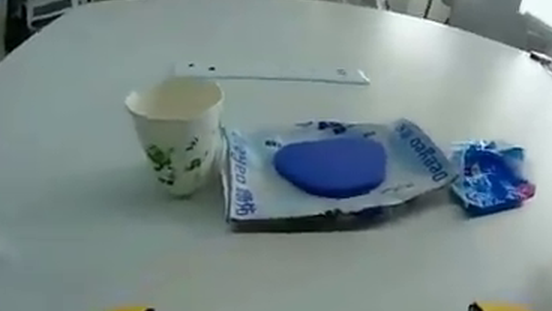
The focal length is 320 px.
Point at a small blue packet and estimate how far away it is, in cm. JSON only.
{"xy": [489, 188], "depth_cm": 30.8}
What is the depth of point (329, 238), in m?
0.243
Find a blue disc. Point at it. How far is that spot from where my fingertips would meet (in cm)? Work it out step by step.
Where the fingertips would meet: pixel (306, 292), depth ~ 12.4 cm
Blue disc: pixel (339, 167), depth ~ 28.5 cm
Forward = object depth - fingertip depth = 28.5 - 12.4 = 16.1 cm
Right of the fingertips ~ 2.7 cm
Down from the fingertips ~ -5.3 cm
Straight-line distance = sqrt(forward**2 + right**2 + down**2) = sqrt(16.1**2 + 2.7**2 + (-5.3)**2) = 17.2 cm
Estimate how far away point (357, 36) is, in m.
0.652
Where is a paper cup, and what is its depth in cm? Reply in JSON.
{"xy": [176, 129], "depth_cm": 19.8}
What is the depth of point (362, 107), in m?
0.408
